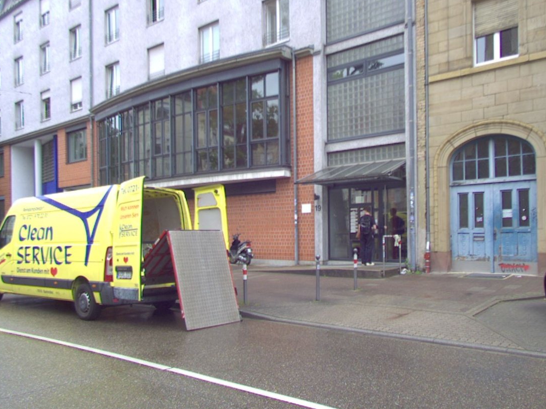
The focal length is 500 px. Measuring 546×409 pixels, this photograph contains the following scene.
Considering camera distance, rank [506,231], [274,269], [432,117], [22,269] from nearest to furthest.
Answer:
[22,269]
[506,231]
[432,117]
[274,269]

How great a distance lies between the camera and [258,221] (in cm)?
1862

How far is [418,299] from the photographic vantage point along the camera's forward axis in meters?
10.1

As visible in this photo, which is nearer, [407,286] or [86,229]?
[86,229]

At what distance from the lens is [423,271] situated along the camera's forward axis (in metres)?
14.2

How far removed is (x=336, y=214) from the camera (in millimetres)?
17431

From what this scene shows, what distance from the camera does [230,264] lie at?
9140 millimetres

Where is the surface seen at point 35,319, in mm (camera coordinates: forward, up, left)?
(9995, -2237, 4750)

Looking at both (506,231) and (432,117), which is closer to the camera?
(506,231)

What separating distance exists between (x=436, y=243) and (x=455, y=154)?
2481mm

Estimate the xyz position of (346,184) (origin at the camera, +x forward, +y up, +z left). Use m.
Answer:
(16.49, 0.63, -2.43)

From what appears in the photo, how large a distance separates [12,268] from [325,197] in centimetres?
962

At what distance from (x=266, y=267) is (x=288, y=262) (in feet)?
2.54

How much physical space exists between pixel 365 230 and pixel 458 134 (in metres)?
3.63

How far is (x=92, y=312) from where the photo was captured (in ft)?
29.6

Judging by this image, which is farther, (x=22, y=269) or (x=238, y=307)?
(x=22, y=269)

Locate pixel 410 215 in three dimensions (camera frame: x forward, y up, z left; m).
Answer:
(14.58, -0.33, -4.05)

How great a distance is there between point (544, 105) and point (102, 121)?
19.7m

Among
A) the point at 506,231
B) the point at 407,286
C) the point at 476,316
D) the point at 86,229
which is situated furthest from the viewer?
the point at 506,231

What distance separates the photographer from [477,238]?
13603 mm

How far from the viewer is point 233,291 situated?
8.97m

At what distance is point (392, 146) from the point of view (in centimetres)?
1544

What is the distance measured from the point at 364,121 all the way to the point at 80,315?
34.6ft
